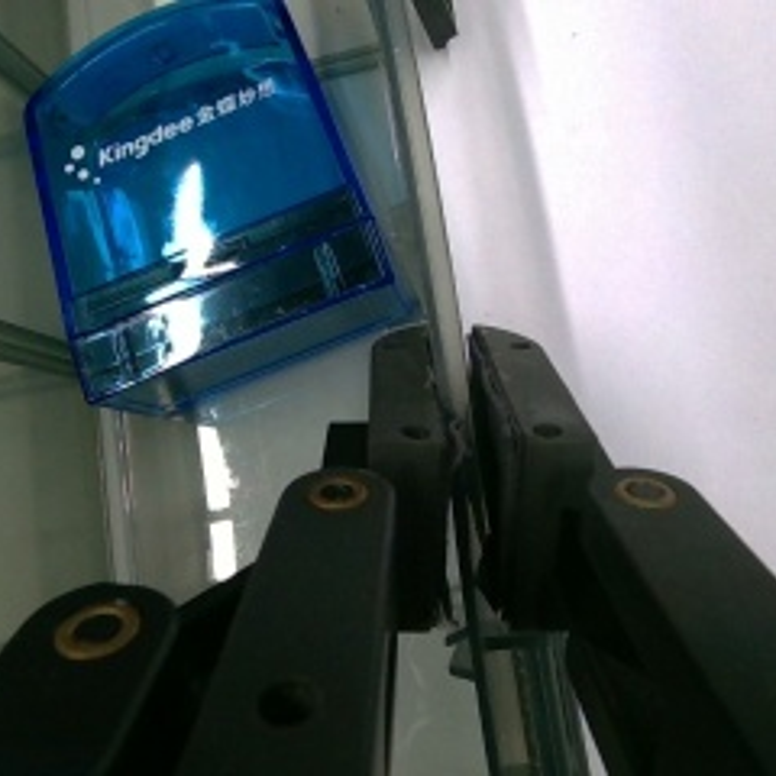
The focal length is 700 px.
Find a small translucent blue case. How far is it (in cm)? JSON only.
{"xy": [221, 263], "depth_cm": 10.3}
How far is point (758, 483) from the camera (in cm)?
11.1
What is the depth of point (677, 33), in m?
0.122
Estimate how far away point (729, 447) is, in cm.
11.2
